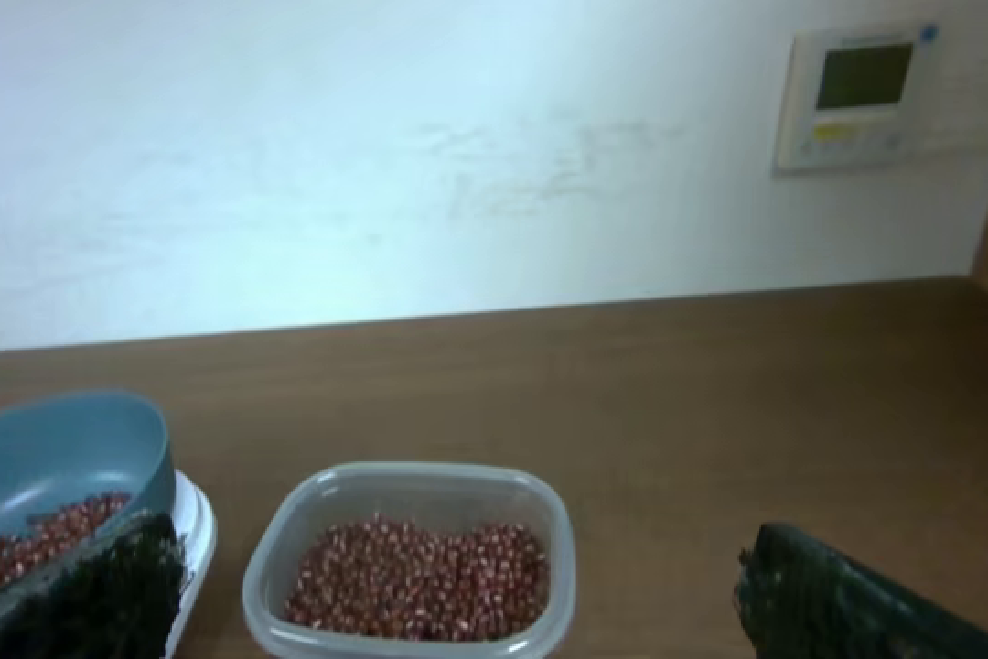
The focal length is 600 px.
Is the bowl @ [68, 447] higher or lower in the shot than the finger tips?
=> Higher
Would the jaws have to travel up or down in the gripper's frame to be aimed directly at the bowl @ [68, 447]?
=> Down
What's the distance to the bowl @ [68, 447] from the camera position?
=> 399 millimetres
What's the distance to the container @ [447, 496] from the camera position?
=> 349 millimetres
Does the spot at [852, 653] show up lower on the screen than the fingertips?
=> Yes
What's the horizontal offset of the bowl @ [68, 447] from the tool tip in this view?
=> Left 273 millimetres
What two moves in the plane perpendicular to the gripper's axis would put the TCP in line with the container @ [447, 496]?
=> Left 14 millimetres; down 164 millimetres
